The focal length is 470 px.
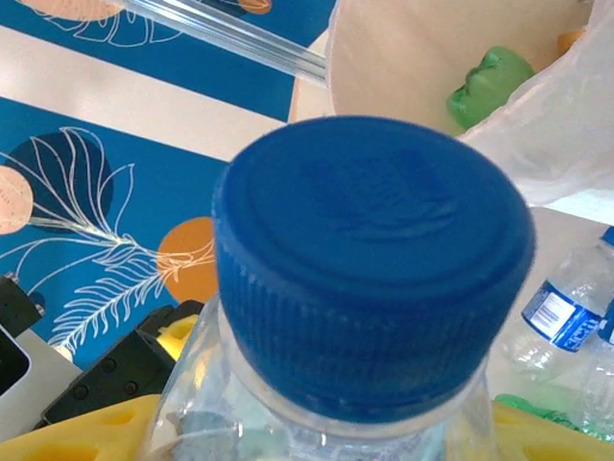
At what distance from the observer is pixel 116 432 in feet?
0.238

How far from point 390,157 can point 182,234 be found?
2.504 feet

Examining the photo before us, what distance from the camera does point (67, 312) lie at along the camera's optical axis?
70.9 centimetres

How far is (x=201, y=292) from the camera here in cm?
80.4

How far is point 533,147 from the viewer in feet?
0.628

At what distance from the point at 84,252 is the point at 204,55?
0.405 m

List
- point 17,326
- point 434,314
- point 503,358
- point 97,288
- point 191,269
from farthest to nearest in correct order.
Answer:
point 191,269 > point 97,288 > point 503,358 > point 17,326 > point 434,314

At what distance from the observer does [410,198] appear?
0.216 ft

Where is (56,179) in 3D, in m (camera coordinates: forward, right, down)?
(0.724, -0.387, -0.078)

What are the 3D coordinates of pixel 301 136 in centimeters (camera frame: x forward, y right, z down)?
(7.3, -0.1, -1.4)

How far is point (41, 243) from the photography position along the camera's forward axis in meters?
0.705

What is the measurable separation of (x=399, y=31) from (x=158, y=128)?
1.774 ft

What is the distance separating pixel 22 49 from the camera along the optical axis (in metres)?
0.721

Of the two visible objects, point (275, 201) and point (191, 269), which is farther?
point (191, 269)

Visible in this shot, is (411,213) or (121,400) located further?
(121,400)

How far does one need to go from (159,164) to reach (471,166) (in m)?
0.781

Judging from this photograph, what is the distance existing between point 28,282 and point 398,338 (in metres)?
0.767

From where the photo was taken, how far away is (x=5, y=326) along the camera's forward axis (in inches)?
7.55

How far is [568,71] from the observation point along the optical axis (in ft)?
0.521

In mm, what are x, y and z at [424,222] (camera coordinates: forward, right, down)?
(63, 16, -1)

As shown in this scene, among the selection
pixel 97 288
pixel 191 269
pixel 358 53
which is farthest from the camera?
pixel 191 269

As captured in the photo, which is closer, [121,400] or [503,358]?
[121,400]
